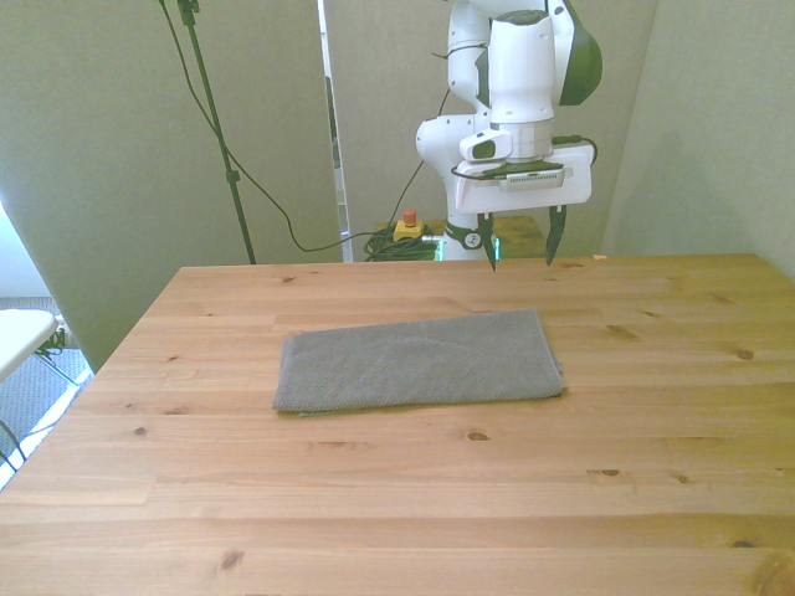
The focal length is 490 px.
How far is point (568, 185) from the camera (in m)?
0.70
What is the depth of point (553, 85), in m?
0.63
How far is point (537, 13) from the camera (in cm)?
60.8
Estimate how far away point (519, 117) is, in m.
0.64
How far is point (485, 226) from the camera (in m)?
0.73
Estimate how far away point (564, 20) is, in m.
0.72
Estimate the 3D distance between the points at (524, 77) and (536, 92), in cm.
2.4
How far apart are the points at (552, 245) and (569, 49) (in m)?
0.28
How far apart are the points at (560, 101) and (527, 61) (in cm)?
13.9
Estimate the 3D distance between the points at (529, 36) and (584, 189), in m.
0.22
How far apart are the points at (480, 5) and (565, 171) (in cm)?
35.0
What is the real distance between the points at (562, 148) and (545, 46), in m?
0.14
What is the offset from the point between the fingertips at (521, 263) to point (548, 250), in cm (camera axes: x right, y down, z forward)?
3.7, -2.0, -2.2
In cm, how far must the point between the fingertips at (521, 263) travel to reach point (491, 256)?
5.5
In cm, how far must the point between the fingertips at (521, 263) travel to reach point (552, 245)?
5.6
